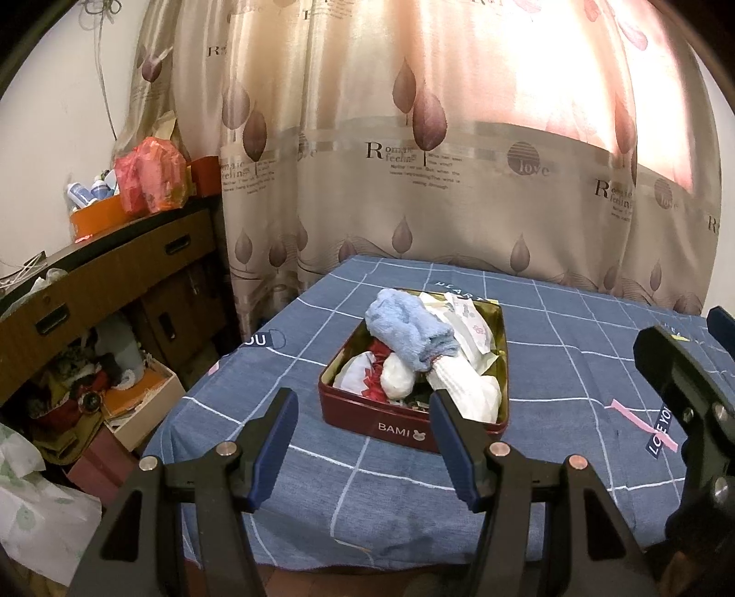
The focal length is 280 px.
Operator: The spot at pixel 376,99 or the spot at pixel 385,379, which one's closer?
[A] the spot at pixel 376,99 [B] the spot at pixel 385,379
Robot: B
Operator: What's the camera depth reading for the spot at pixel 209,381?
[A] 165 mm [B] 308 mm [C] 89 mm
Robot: B
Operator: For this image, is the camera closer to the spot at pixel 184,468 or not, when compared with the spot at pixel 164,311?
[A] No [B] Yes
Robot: B
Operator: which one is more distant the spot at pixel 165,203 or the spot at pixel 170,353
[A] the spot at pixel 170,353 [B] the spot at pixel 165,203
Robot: A
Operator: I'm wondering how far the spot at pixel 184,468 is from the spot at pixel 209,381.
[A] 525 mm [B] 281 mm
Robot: B
